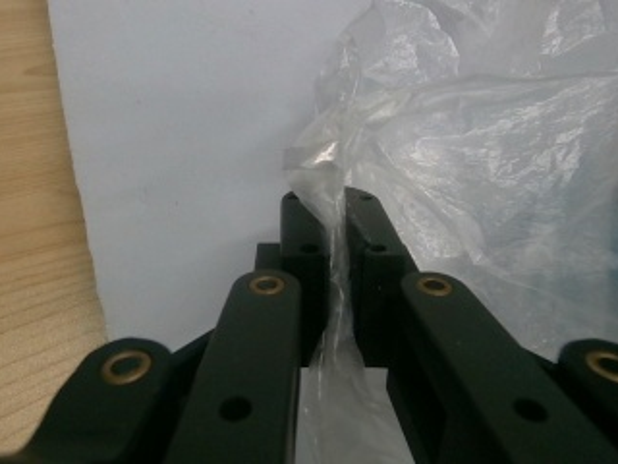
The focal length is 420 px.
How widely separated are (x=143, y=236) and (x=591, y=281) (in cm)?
15.4

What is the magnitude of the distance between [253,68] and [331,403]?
133 mm

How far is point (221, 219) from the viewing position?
0.462 ft

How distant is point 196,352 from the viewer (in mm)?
69

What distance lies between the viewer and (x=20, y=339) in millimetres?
127

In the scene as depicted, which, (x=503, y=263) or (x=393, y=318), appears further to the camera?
(x=503, y=263)

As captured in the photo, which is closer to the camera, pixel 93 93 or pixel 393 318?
pixel 393 318

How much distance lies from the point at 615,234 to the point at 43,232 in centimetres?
20.8

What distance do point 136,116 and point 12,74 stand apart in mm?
66

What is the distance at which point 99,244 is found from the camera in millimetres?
131

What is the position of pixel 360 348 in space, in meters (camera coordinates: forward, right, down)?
(0.088, 0.011, 0.025)

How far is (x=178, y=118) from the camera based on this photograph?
0.155 metres

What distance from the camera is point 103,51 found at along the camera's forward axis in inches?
6.42

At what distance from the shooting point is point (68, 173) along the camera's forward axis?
154mm

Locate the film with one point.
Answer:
(323, 174)

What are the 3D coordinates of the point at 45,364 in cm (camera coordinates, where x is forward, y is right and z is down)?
(12.5, -8.1, 4.0)

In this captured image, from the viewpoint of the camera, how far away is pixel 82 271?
13.9cm
